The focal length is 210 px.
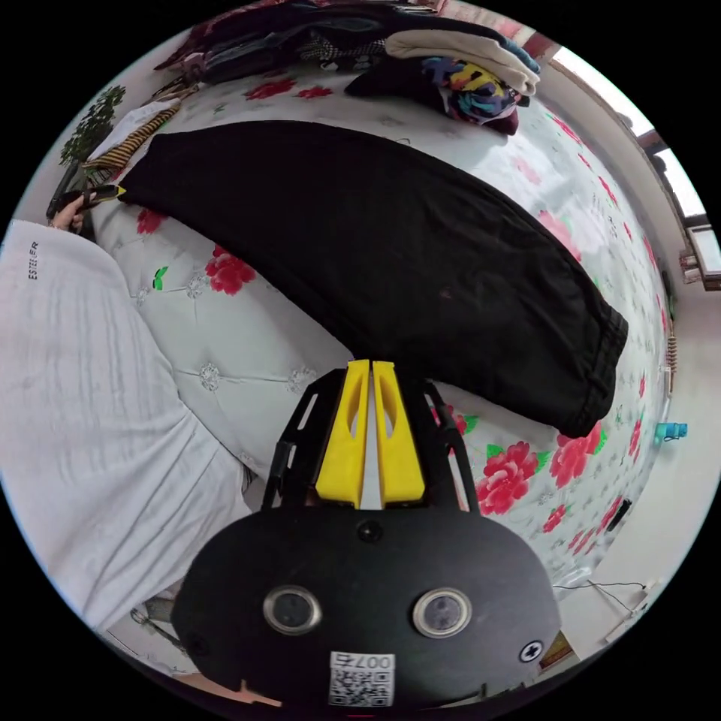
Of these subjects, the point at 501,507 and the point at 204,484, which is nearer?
the point at 204,484

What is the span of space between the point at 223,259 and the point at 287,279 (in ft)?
0.341

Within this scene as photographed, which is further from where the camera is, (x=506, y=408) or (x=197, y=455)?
(x=506, y=408)

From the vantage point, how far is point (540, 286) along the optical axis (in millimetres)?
228

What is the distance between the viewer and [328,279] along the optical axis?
0.744ft

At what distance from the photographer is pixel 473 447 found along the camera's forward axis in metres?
0.256

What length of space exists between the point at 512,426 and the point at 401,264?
0.907ft

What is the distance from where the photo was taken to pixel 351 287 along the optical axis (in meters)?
0.227

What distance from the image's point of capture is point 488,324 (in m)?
0.232

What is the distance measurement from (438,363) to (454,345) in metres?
0.027

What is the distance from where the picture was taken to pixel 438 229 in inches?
8.83

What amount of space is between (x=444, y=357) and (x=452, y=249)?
13.7 centimetres

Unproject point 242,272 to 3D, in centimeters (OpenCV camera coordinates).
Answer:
(-15.1, -11.9, 22.8)

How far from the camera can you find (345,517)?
0.154ft

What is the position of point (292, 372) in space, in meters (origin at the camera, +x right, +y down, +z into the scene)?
(-0.080, 0.008, 0.236)

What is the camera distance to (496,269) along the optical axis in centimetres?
22.9

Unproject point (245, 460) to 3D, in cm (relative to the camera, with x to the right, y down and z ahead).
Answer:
(-16.0, 13.0, 24.8)

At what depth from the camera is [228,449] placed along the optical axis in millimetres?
248

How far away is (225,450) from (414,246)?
364 mm

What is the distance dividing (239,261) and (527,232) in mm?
414
